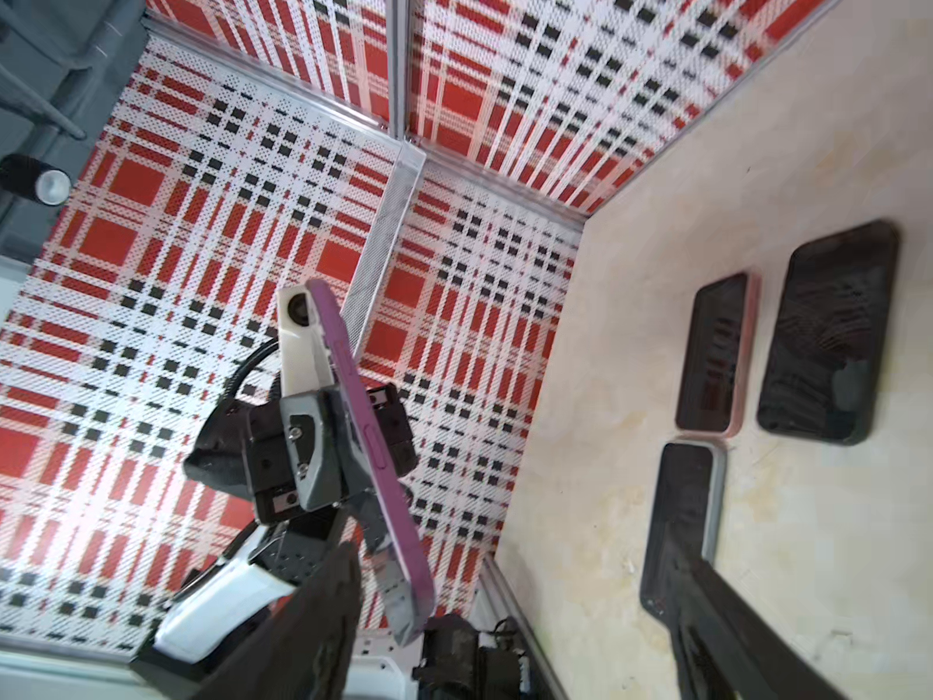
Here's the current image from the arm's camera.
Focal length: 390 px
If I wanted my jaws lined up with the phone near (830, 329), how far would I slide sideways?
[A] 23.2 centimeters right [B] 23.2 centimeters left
[A]
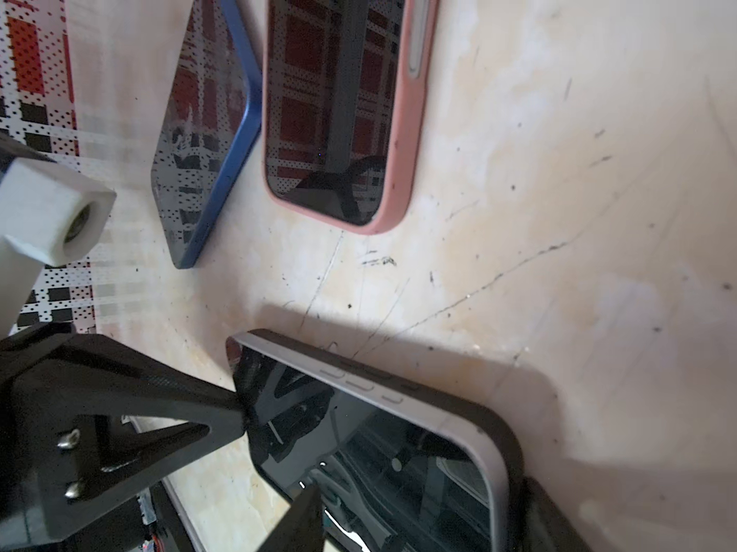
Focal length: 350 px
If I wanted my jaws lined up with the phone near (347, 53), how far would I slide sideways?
1.8 centimeters left
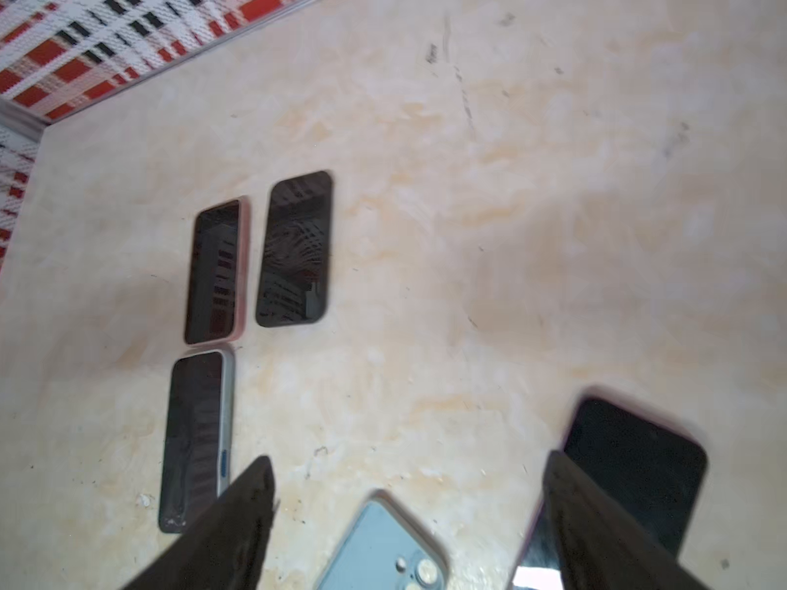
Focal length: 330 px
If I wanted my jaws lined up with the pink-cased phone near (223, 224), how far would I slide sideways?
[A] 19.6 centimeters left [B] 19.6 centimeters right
[A]
